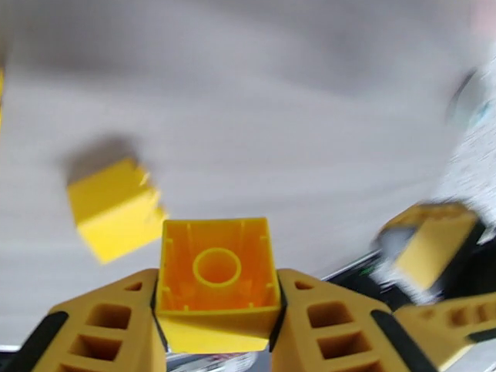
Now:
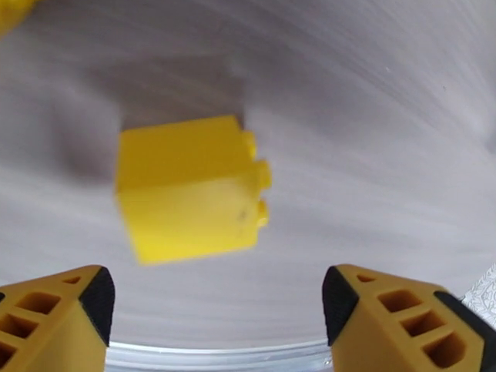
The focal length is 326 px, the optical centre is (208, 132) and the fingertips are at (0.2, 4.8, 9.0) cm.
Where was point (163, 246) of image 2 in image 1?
[111, 249]
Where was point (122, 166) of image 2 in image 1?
[74, 208]
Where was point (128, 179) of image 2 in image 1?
[80, 215]
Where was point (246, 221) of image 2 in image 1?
[151, 223]
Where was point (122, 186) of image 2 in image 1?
[78, 220]
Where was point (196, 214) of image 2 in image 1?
[122, 226]
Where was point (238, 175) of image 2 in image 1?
[139, 197]
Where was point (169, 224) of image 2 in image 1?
[110, 235]
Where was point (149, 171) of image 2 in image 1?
[91, 208]
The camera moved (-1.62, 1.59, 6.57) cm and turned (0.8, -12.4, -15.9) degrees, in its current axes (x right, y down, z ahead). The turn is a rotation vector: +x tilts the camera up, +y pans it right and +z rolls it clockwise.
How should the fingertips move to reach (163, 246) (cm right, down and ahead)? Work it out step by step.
Same point in image 1: (111, 249)
Lens distortion: too large to triangulate
Depth ≈ 9.1 cm
Right of the camera ≈ -1.3 cm
Down from the camera ≈ 3.4 cm
Offset = (right, down, depth) − fingertips = (-1.3, 3.4, 9.1) − (0.2, 4.8, 9.0) = (-1.5, -1.4, 0.1) cm
If I closed now, would that point be between the fingertips? maybe
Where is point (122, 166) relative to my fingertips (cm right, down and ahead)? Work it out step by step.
Same point in image 1: (74, 208)
Lens distortion: too large to triangulate
Depth ≈ 9.0 cm
Right of the camera = (x − centre x) × depth / focal length = (122 − 208) × 9.0 / 326 = -2.4 cm
Down from the camera = (y − centre y) × depth / focal length = (166 − 132) × 9.0 / 326 = 0.9 cm
Offset = (right, down, depth) − fingertips = (-2.4, 0.9, 9.0) − (0.2, 4.8, 9.0) = (-2.6, -3.9, 0.0) cm
If I closed now, would that point be between the fingertips? no
